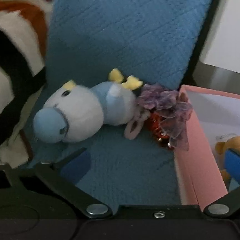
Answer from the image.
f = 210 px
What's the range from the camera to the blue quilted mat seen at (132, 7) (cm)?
Around 42.7 cm
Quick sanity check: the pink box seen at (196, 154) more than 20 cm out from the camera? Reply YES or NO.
YES
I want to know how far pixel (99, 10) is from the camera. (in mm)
Around 435 mm
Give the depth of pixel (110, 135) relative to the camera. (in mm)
Around 515 mm
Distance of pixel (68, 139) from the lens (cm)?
Around 42.1 cm
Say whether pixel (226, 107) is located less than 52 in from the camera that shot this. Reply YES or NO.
YES
